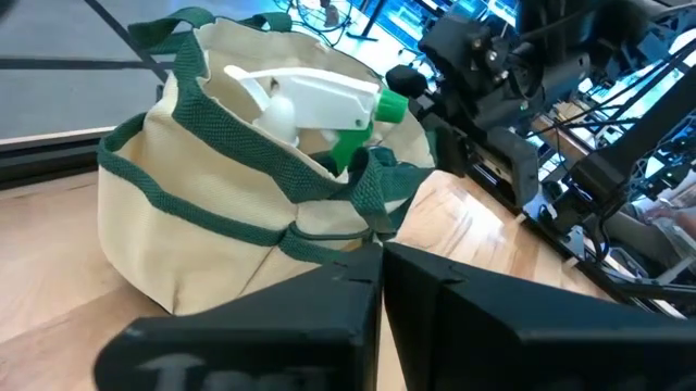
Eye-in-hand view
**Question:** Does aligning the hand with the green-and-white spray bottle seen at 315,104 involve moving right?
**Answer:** no

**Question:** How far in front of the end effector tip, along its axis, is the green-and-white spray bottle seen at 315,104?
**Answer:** 87 mm

